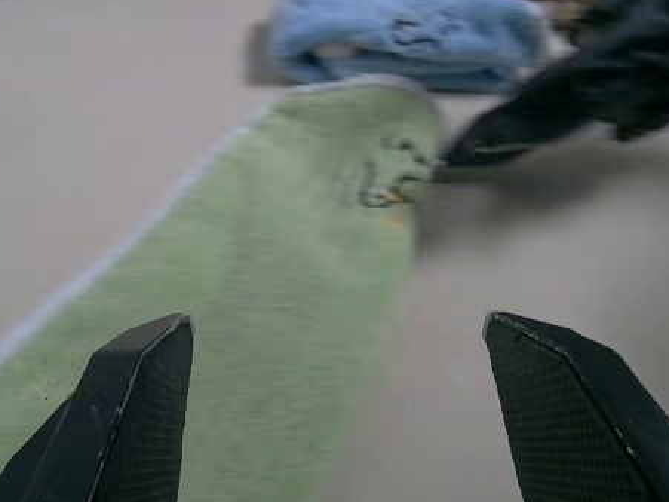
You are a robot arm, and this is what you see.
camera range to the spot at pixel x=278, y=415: 7 inches
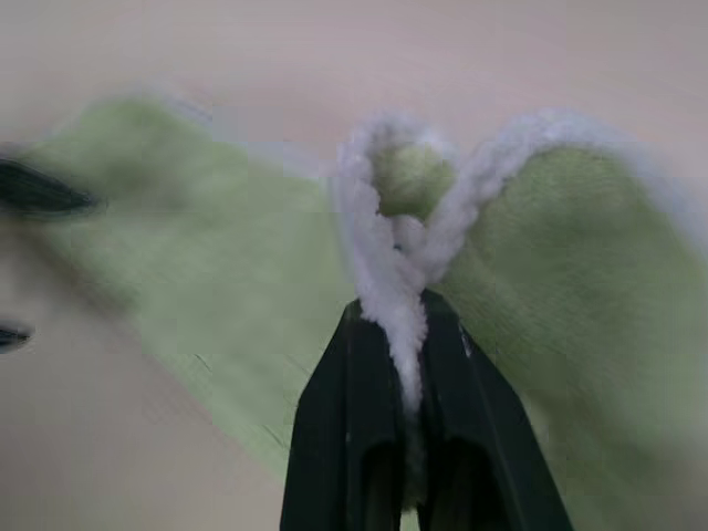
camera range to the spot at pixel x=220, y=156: 9 inches
